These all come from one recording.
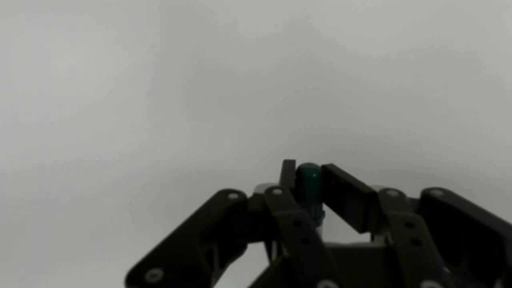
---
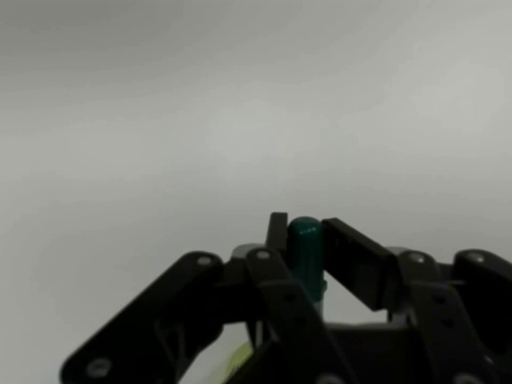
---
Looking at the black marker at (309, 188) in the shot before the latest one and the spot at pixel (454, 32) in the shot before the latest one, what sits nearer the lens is the black marker at (309, 188) in the shot before the latest one.
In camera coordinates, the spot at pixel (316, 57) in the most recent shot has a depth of 34.3 centimeters.
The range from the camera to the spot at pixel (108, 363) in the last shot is 8.1 centimeters.
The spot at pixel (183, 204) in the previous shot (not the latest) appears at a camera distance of 31.2 centimeters.
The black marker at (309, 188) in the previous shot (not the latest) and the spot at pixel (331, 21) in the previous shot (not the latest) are 17.1 centimeters apart.
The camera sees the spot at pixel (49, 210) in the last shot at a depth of 29.7 centimeters.
